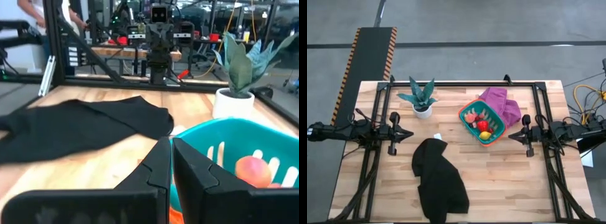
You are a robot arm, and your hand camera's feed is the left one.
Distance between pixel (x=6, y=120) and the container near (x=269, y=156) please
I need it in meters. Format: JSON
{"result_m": 0.505}
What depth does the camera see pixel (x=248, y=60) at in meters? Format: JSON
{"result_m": 0.421}
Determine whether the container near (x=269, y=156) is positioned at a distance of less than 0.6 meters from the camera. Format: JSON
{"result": true}
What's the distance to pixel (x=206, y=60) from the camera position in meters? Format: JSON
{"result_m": 4.549}
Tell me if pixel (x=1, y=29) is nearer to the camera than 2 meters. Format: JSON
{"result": true}
